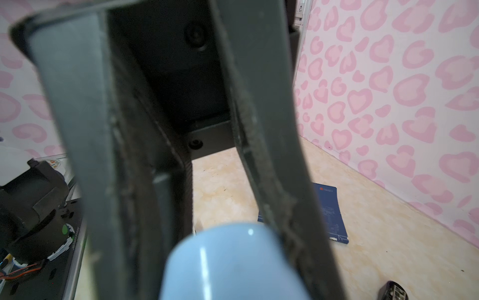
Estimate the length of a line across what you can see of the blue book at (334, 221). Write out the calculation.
Physical span: about 12.9 cm
Endpoints: (324, 185), (341, 242)
Span in the image = sqrt((341 - 324)^2 + (242 - 185)^2) = 59 px
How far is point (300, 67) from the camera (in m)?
0.71
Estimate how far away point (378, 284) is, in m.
0.29
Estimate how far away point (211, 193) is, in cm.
42.5
